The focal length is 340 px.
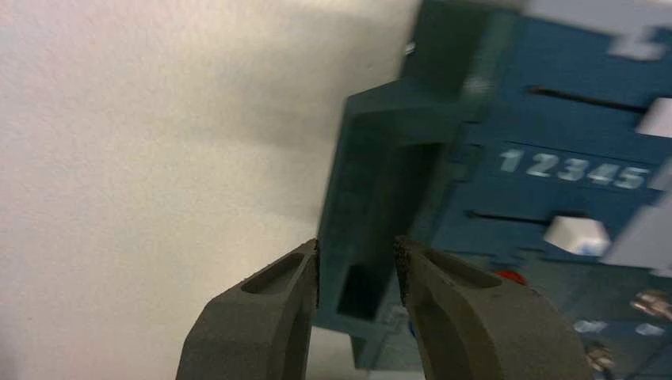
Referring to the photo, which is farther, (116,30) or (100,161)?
(100,161)

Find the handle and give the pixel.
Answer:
(372, 183)

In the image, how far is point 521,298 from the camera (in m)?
0.081

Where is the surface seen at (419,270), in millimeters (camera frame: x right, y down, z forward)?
(27, 26, 111)

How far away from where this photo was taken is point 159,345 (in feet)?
1.056

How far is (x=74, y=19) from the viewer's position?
0.175 m

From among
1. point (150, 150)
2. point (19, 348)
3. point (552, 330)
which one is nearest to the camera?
point (552, 330)

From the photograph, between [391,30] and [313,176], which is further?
[313,176]

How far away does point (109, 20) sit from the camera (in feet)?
0.578

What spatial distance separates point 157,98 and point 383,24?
13.7 centimetres

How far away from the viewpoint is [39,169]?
0.711 feet

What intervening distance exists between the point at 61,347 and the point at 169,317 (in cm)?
10.8

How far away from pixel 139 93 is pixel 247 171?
0.077 meters

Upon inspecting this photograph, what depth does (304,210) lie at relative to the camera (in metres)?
0.253

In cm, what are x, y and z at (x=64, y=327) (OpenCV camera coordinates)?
(-23.6, 11.9, 29.6)

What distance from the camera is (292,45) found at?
0.627 ft

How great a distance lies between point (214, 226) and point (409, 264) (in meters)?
0.175

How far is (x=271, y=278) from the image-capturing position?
9.9 cm
